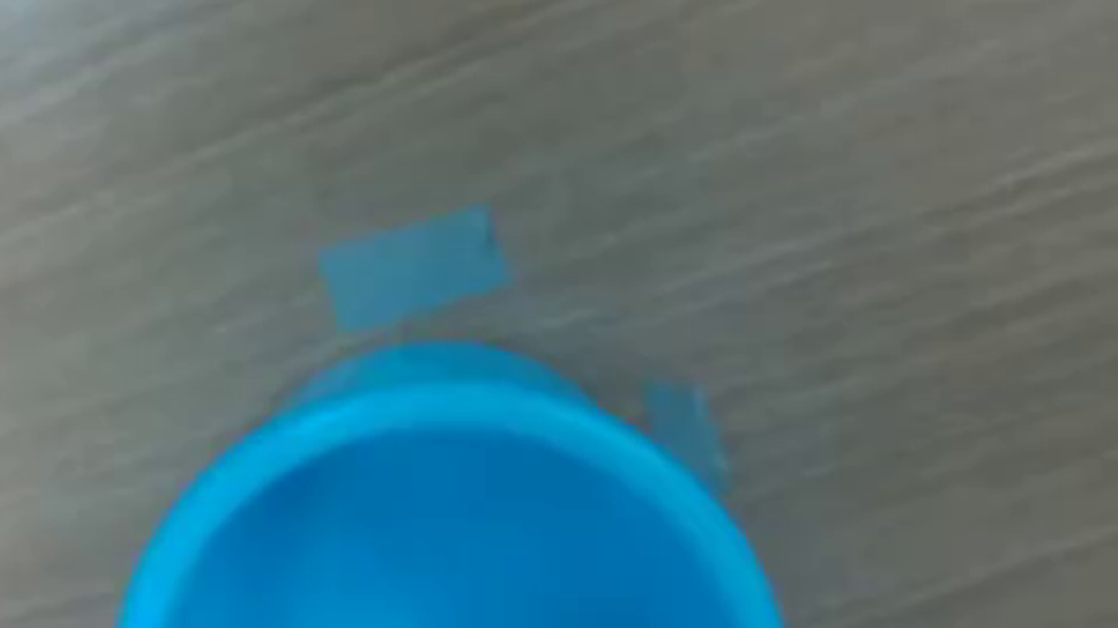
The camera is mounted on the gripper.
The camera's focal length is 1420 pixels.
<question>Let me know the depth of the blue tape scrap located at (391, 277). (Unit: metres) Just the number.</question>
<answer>0.27</answer>
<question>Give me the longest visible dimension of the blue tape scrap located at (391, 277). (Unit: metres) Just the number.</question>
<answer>0.03</answer>
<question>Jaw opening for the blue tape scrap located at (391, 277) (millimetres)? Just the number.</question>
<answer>17</answer>
